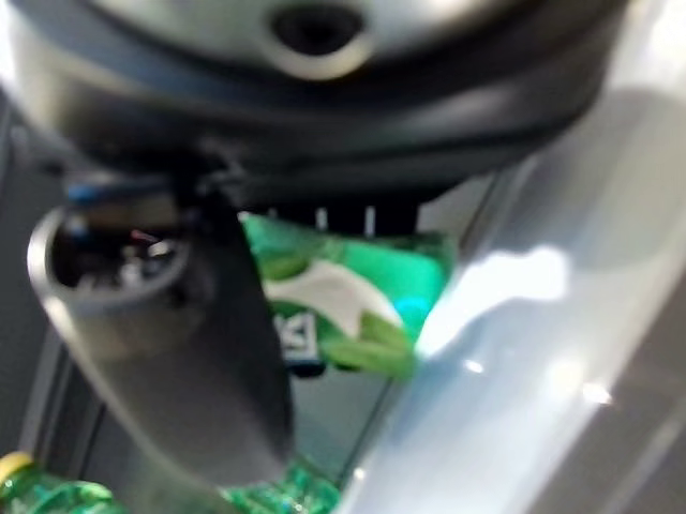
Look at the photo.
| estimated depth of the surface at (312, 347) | 8.2 centimeters |
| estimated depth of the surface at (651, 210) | 6.5 centimeters |
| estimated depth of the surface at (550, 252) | 8.0 centimeters |
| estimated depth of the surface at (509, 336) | 7.9 centimeters |
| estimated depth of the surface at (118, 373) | 5.7 centimeters |
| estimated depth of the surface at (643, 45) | 7.8 centimeters |
